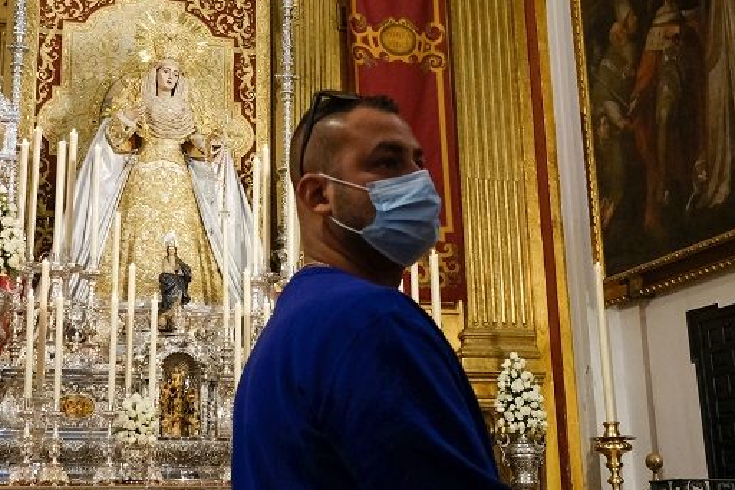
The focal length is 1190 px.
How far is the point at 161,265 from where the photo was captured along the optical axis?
28.2 feet

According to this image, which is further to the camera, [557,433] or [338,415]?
[557,433]

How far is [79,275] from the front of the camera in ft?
26.5

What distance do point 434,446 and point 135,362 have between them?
20.0 feet

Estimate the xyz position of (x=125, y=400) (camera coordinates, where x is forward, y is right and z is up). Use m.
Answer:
(6.43, -1.31, -0.83)

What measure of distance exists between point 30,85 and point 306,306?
7.25 m

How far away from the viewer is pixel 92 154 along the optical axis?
848 centimetres

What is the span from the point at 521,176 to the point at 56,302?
4697mm

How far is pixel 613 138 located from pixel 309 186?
297 inches

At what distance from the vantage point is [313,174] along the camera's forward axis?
6.93 feet

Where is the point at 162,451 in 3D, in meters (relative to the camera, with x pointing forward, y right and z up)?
(6.51, -1.12, -1.12)

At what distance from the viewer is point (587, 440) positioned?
9573 millimetres

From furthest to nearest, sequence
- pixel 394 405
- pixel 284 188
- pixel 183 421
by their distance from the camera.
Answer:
pixel 284 188
pixel 183 421
pixel 394 405

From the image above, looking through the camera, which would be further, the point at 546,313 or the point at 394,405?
the point at 546,313

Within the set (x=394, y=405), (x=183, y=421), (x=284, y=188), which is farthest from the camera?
(x=284, y=188)

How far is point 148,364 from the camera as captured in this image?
23.7ft

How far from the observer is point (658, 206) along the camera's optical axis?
874 cm

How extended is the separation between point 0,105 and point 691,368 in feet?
16.4

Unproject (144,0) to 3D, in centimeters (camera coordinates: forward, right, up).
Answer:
(926, -177, 193)

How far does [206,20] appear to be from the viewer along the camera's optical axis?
944 centimetres

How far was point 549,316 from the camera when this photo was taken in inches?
386

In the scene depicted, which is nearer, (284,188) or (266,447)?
(266,447)

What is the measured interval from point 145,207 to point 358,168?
6.78 metres
